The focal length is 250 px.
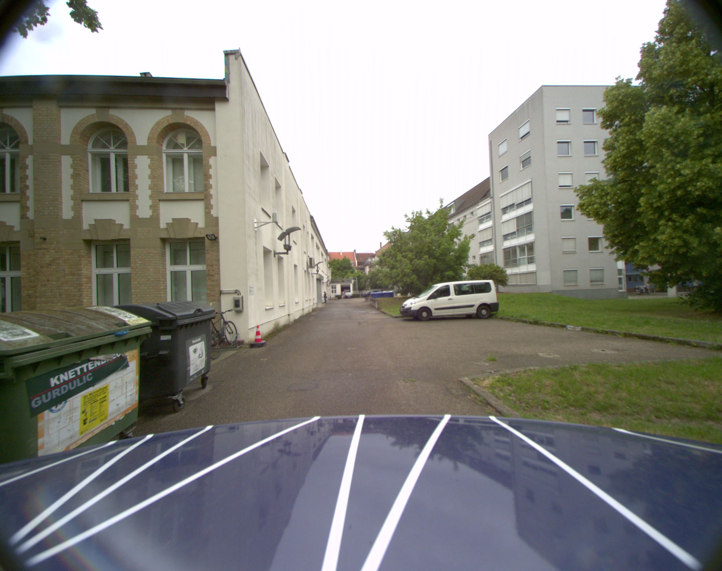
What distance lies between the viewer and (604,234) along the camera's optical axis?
1211 cm

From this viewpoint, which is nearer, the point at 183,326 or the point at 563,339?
the point at 183,326

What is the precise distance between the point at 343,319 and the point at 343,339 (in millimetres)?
6131

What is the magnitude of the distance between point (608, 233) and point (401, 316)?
1008cm

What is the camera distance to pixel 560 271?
23.8 m

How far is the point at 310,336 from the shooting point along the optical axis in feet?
31.3

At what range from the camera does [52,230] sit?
7113mm

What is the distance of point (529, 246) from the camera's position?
27678mm

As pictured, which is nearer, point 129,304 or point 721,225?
point 129,304

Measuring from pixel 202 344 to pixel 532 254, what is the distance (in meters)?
32.0

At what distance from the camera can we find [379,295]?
1109 inches

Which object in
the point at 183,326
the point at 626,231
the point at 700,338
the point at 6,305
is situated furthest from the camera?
the point at 626,231

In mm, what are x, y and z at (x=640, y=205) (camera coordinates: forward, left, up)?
(9537, -10472, 3128)

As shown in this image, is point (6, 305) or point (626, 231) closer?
point (6, 305)

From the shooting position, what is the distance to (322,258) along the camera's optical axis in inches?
1367

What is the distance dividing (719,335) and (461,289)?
8.48m

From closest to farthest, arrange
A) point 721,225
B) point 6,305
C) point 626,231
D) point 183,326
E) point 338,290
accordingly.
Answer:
point 183,326
point 6,305
point 721,225
point 626,231
point 338,290

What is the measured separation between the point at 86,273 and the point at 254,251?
15.4ft

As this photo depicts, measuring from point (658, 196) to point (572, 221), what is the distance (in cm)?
1730

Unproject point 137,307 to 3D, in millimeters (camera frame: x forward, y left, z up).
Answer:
(7373, 6552, -559)

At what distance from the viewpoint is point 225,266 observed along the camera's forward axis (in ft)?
24.4

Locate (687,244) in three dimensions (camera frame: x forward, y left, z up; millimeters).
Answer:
(8594, -11029, 1466)

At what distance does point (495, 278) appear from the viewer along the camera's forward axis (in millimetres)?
25690
